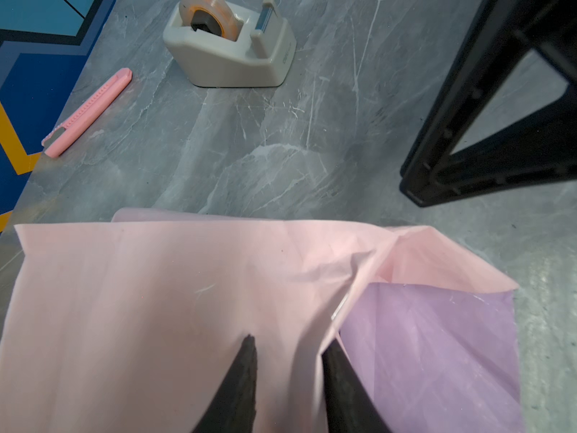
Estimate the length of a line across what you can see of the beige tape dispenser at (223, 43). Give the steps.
Real span ≈ 12.2 cm
Edge pixels: (164, 43), (296, 43)
Span in pixels = 296 − 164 = 132 px
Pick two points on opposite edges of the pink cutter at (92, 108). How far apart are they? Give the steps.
Real span ≈ 14.1 cm
Edge pixels: (45, 152), (131, 73)
Span in pixels = √((131 − 45)² + (152 − 73)²) = 117 px
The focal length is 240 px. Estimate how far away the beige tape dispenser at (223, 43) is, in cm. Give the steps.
Distance = focal length × real span ÷ span in pixels = 240 × 12.2 ÷ 132 = 22.2 cm
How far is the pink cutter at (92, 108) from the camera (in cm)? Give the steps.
Distance = focal length × real span ÷ span in pixels = 240 × 14.1 ÷ 117 = 28.9 cm
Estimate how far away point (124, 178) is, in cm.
26.4
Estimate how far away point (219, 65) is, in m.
0.228
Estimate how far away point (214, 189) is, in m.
0.222
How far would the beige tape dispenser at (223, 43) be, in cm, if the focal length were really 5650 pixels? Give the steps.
Distance = focal length × real span ÷ span in pixels = 5650 × 12.2 ÷ 132 = 522.2 cm
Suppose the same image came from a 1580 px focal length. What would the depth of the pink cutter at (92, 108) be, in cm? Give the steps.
Distance = focal length × real span ÷ span in pixels = 1580 × 14.1 ÷ 117 = 190.4 cm
